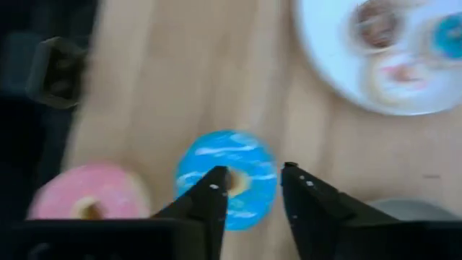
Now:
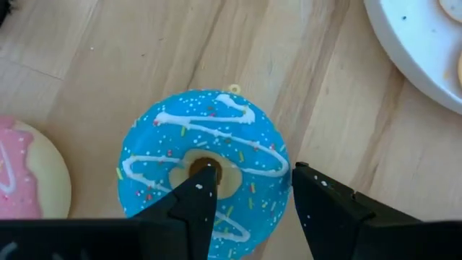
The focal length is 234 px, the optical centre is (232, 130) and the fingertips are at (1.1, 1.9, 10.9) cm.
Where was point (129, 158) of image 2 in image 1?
[183, 175]
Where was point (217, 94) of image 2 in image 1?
[230, 134]
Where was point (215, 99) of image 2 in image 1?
[229, 138]
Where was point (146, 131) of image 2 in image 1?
[191, 160]
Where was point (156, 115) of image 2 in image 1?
[195, 150]
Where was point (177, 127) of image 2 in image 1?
[209, 156]
